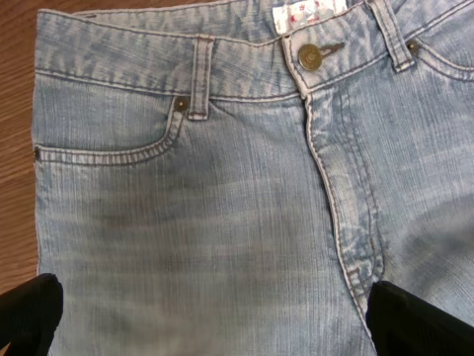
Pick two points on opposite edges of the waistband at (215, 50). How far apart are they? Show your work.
True size ≈ 24.7 cm
Opposite edges: (36, 50), (387, 50)
Apparent size = 387 - 36 = 351 px
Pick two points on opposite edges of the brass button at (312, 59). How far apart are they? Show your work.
True size ≈ 1.8 cm
Opposite edges: (300, 47), (319, 66)
Apparent size = √((319 - 300)² + (66 - 47)²) = 27 px
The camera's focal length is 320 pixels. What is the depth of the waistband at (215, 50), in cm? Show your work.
Distance from the camera = focal length × true size / apparent size = 320 × 24.7 / 351 = 22.5 cm
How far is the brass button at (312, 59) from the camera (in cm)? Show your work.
Distance from the camera = focal length × true size / apparent size = 320 × 1.8 / 27 = 21.3 cm
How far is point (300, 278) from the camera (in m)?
0.233
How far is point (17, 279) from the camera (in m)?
0.251
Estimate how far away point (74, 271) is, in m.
0.243
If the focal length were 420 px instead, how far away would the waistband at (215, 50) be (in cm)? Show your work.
Distance from the camera = focal length × true size / apparent size = 420 × 24.7 / 351 = 29.6 cm
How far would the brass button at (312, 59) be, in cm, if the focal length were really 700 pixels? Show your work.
Distance from the camera = focal length × true size / apparent size = 700 × 1.8 / 27 = 46.7 cm
